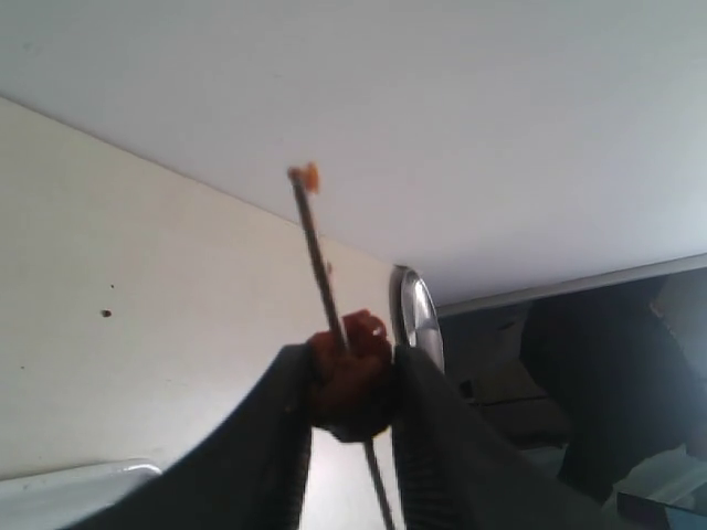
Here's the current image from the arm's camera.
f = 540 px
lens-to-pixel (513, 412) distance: 313.5 cm
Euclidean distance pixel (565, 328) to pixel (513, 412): 178.6 cm
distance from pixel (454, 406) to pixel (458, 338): 158.8 cm
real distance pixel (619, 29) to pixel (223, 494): 34.1 cm
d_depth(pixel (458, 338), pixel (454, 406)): 153.5 cm
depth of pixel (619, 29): 31.8 cm
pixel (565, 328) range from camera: 154.1 cm
